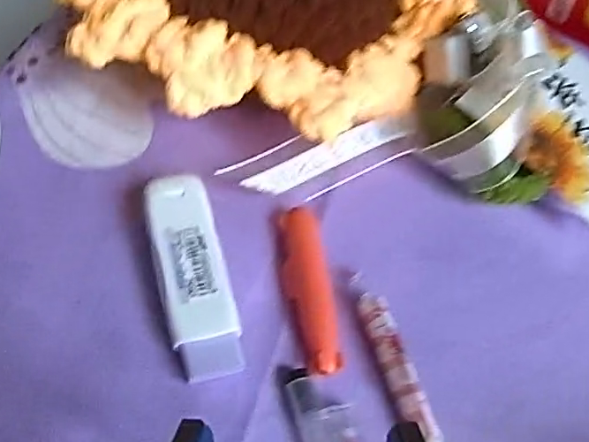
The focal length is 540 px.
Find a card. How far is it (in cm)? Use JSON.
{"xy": [537, 130], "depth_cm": 22.6}
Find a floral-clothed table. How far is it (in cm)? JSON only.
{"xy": [25, 298], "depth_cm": 18.1}
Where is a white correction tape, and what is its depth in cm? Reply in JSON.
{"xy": [192, 276], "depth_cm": 17.9}
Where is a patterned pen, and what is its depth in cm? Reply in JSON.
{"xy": [400, 351], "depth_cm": 18.8}
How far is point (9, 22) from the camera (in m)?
0.577
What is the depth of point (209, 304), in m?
0.177
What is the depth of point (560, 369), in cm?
20.4
